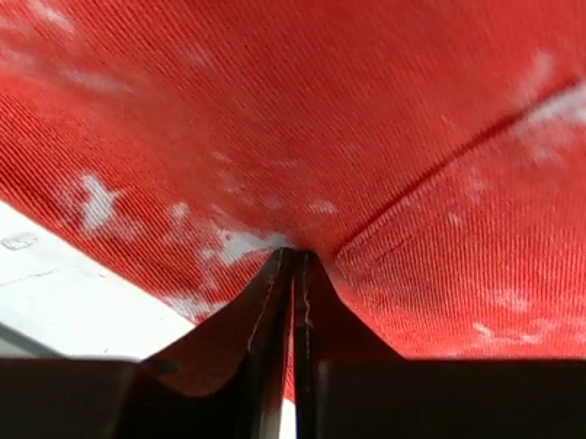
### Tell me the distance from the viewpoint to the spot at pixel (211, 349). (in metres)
approx. 0.084 m

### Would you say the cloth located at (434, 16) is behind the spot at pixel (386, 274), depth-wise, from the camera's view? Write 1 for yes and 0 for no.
0

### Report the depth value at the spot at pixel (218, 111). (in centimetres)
approx. 12.1 cm

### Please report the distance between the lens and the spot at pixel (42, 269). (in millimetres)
approx. 179 mm

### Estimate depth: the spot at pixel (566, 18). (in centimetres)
approx. 9.5 cm

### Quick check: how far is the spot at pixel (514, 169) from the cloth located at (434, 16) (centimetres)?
approx. 4.0 cm

